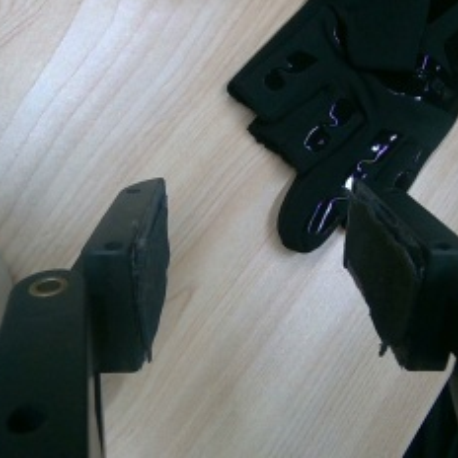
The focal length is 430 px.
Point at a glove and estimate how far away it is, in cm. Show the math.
Pixel: (358, 83)
Opposite edges: (299, 13), (437, 142)
Size in pixels = sqrt((437 - 299)^2 + (142 - 13)^2) = 189 px
Physical size: about 9.3 cm
Distance = focal length * physical size / size in pixels = 430 * 9.3 / 189 = 21.2 cm
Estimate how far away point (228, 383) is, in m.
0.19
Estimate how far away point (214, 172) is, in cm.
20.2
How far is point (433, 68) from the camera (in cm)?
21.2
